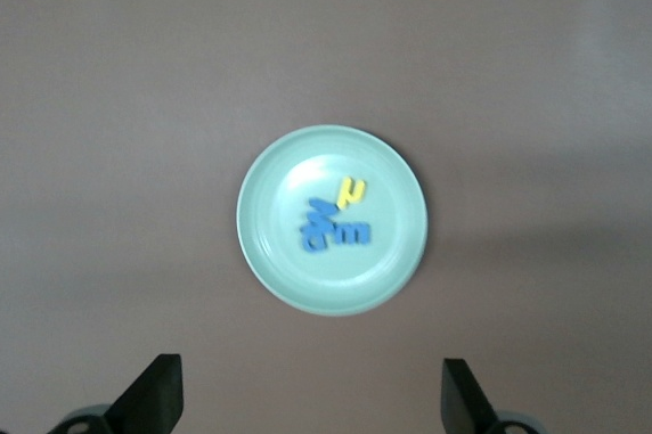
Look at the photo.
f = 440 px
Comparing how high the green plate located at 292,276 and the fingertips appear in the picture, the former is higher.
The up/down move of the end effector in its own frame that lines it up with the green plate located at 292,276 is 4 cm down.
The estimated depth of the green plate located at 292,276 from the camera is 49 cm.
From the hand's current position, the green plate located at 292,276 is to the left.
